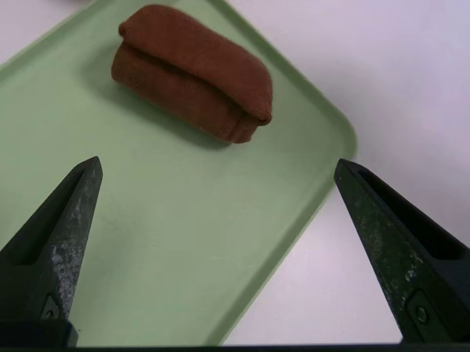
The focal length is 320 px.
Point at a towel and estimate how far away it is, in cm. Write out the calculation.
Pixel: (195, 69)
Endpoints: (118, 30), (271, 115)
Size in pixels = √((271 - 118)² + (115 - 30)²) = 175 px
Actual size ≈ 12.1 cm
Distance = focal length · actual size / size in pixels = 320 · 12.1 / 175 = 22.1 cm
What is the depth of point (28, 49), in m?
0.25
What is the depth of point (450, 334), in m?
0.07
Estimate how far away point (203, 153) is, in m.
0.28
